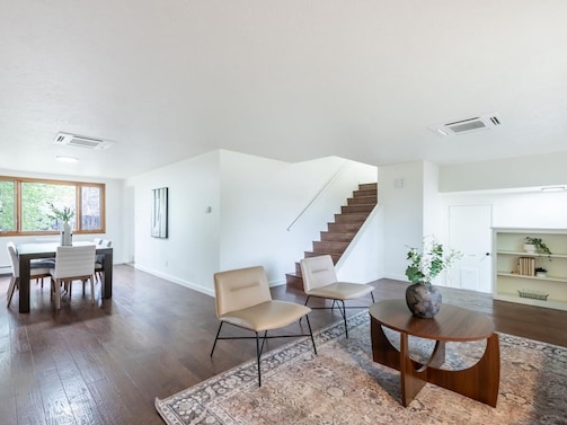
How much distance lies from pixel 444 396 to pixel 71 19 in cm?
326

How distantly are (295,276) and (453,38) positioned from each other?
4044mm

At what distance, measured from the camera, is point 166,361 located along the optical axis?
2452 mm

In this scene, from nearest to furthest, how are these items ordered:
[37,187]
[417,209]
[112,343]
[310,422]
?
1. [310,422]
2. [112,343]
3. [417,209]
4. [37,187]

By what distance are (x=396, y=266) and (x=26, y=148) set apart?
6.55m

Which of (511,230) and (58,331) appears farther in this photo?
(511,230)

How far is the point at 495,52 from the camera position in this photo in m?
2.00

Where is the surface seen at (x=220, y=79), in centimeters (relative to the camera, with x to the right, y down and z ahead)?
(-50, -104, 232)

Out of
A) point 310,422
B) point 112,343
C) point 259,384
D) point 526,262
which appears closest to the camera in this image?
point 310,422

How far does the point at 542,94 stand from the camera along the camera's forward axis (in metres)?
2.64

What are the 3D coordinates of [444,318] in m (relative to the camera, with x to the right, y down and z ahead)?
(1.21, 0.80, 2.21)

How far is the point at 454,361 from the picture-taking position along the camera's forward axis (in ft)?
8.17

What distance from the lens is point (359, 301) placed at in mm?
4258

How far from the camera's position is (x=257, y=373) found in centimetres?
227

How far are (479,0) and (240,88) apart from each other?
1.64 meters

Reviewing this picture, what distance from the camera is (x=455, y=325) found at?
6.78 feet

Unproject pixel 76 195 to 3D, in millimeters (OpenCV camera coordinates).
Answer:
(-5163, -414, 7198)

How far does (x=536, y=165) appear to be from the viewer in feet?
15.8

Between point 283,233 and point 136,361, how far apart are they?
342cm

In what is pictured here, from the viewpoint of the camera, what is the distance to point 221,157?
14.7 feet

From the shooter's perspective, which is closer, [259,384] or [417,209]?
[259,384]

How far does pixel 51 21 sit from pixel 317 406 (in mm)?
2766

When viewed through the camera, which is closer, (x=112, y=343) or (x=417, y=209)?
(x=112, y=343)
